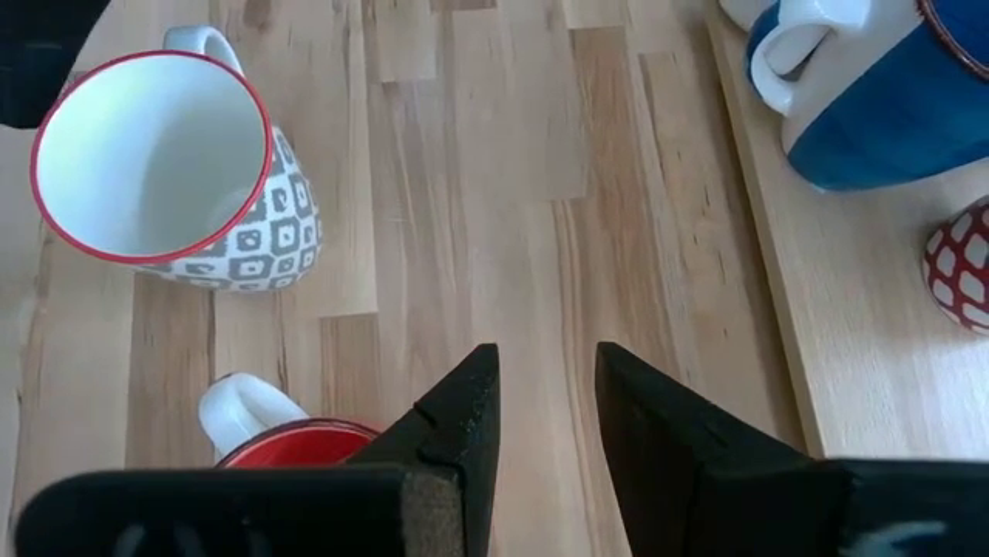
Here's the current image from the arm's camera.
1. To put the blue mug at column 884, row 102 on the opposite side of the handle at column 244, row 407 in the camera's view, should it be moved left or right?
A: left B: right
A
2. In photo terms, if a rope tied to the handle is pulled leftwards, does the handle move toward the centre or away from the centre?
A: toward the centre B: away from the centre
B
3. If the red mug at column 263, row 432 and the blue mug at column 884, row 102 swapped places, which way would the red mug at column 263, row 432 have to move across the image, right or left?
A: right B: left
A
4. In a per-half count of items, which half's total, right or left, does the red mug at column 263, row 432 add to?
A: left B: right
A
